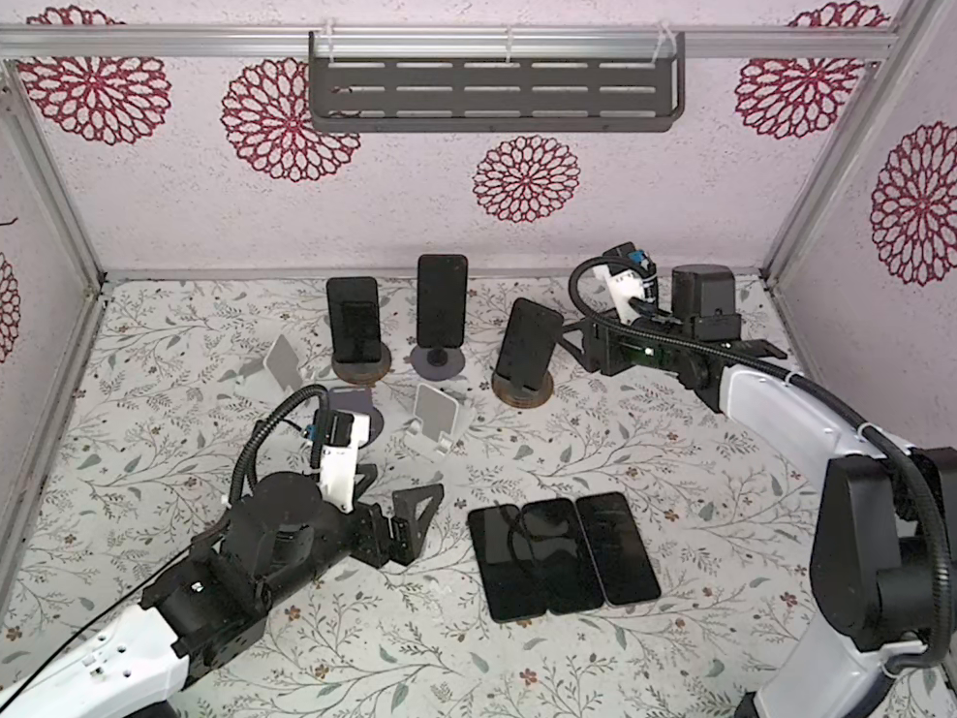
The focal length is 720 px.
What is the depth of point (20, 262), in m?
1.066
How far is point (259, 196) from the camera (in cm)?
116.3
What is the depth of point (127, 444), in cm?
102.3
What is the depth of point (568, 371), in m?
1.116
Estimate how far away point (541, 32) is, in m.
0.948
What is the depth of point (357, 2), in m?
0.924
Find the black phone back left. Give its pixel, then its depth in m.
(355, 321), 1.155 m
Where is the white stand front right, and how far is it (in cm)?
(432, 428), 99.1 cm
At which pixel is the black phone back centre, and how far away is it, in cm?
(443, 287), 102.1 cm
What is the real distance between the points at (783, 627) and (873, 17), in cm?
78.9
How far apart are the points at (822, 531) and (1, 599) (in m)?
0.911
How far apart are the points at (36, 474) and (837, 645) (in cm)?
98.7
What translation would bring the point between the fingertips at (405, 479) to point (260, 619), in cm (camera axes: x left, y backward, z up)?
11.7, 18.1, -7.8
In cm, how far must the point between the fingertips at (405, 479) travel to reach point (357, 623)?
23.1
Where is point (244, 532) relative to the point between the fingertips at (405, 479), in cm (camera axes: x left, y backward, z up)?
12.4, 20.4, -0.2
